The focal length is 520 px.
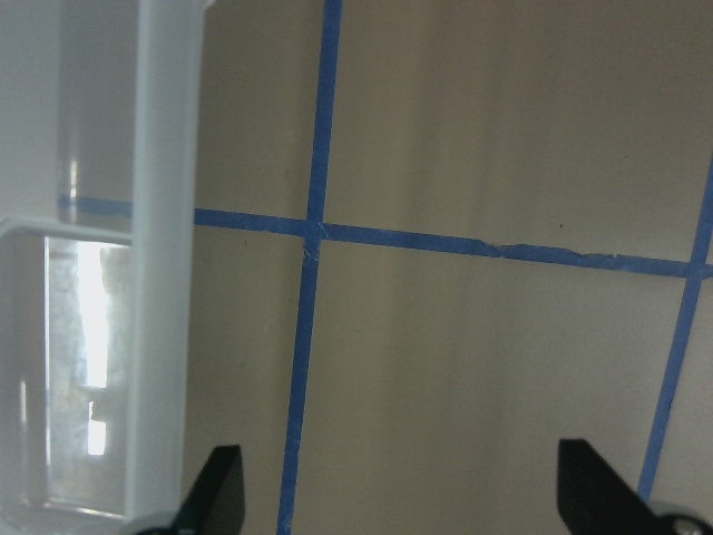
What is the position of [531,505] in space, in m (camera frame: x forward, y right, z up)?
(0.354, 0.118, -0.163)

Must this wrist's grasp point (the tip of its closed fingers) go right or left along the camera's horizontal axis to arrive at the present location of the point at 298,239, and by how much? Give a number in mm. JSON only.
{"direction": "left", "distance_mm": 49}

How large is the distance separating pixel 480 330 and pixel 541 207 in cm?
8.5

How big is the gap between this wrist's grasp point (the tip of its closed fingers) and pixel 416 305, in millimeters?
172

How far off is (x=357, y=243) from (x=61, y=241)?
0.18m

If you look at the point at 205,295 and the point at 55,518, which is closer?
the point at 205,295

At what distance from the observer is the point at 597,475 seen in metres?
0.12

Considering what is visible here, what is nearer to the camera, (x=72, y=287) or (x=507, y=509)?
(x=72, y=287)

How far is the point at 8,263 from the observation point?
321mm

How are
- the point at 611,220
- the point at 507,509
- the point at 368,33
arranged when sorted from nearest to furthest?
the point at 368,33, the point at 611,220, the point at 507,509

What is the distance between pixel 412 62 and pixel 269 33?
84 mm

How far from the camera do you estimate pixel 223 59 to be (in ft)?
0.98

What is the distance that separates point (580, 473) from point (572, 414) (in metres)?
0.23

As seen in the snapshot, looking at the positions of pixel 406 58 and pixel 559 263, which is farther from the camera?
pixel 559 263

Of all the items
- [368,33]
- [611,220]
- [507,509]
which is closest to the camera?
[368,33]

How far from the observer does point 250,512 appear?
0.35 meters

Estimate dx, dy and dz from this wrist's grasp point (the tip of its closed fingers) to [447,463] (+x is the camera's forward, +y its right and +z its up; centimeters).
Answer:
(18.8, 4.8, -7.4)

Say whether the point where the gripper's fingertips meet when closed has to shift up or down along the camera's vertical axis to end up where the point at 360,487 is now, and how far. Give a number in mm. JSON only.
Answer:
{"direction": "down", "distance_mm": 91}

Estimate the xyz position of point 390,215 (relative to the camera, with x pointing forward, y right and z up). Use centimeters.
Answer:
(31.6, 1.9, 3.2)

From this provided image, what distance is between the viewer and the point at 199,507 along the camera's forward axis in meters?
0.11

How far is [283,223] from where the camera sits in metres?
0.32

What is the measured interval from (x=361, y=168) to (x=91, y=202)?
165mm

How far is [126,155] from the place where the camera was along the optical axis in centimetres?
30.9

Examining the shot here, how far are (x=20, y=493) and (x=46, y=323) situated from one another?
0.12 meters

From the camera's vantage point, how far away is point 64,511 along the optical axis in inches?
13.90

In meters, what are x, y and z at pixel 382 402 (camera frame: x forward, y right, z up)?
(0.339, 0.016, -0.089)

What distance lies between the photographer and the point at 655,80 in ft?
0.99
